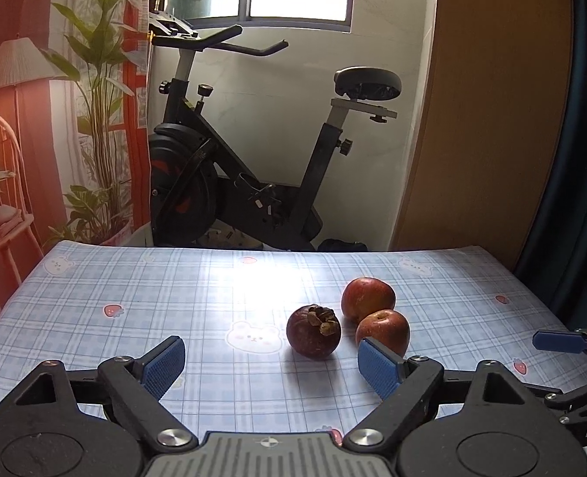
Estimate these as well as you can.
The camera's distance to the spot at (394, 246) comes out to 74.0 centimeters.
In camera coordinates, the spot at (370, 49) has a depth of 106.4 centimeters.
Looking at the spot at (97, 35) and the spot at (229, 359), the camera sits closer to the spot at (229, 359).
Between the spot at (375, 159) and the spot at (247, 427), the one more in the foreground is the spot at (247, 427).
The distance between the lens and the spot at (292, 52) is 114.6 centimeters.
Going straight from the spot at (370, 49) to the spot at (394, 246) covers 80.2 centimeters.
